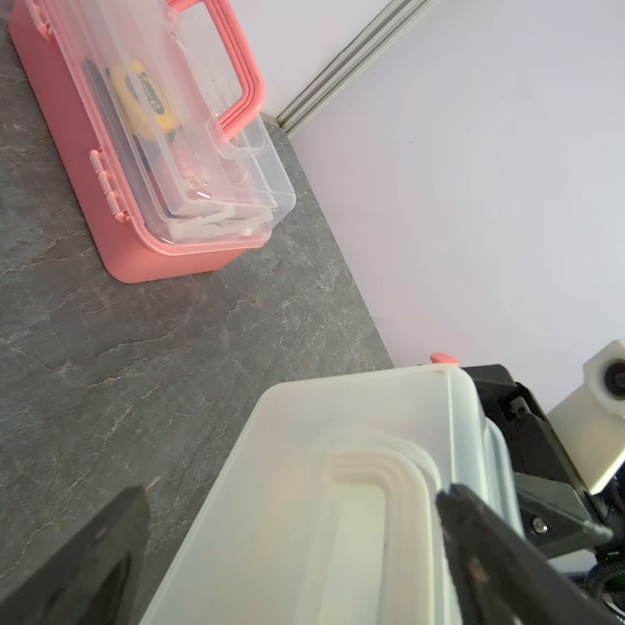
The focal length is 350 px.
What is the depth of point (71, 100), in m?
0.272
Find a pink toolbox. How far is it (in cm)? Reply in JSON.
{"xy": [142, 72], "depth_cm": 26.1}
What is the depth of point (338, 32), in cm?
61.1
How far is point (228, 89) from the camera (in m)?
0.299
